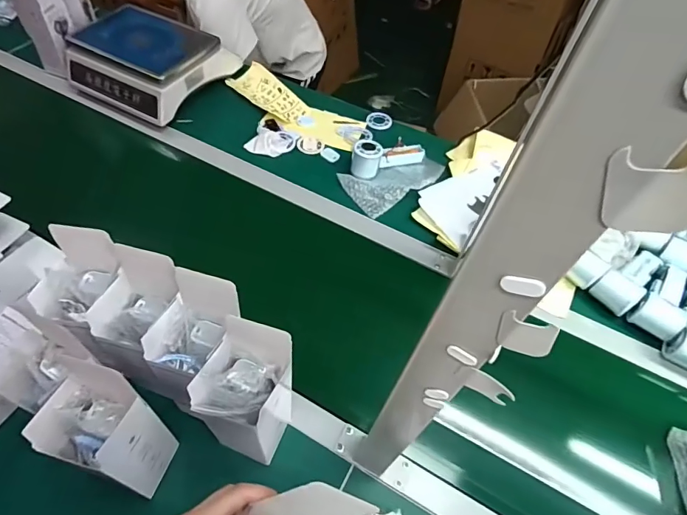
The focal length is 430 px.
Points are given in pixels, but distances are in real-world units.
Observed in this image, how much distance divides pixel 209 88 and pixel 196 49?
113 millimetres

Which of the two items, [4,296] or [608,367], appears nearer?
[4,296]

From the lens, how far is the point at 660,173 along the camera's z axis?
0.449 ft

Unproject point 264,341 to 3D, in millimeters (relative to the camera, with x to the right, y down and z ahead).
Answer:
(-83, 87, 444)

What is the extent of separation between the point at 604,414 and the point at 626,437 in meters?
0.05

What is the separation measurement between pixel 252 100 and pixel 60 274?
65.8 cm

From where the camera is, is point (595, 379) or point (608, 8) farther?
point (595, 379)

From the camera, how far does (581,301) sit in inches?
30.20

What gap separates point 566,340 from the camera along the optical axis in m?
0.89

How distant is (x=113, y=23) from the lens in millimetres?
923

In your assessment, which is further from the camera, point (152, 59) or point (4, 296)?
point (152, 59)

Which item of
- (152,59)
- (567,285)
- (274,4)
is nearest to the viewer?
(567,285)

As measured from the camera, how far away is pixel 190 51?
88.8cm

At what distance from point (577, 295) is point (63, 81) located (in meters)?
1.16

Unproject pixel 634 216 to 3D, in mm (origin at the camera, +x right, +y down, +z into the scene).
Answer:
(96, -14, 150)

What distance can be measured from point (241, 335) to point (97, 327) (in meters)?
0.17

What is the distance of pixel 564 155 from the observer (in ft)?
0.47

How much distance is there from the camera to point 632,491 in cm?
79.6

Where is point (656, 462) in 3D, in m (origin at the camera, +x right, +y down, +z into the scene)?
(0.438, 0.289, 0.644)

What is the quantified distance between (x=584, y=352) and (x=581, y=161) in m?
0.84

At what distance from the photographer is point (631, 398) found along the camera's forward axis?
78.9cm

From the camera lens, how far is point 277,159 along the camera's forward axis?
89.5 cm

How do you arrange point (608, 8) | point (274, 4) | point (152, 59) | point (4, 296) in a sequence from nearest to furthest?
point (608, 8)
point (4, 296)
point (152, 59)
point (274, 4)
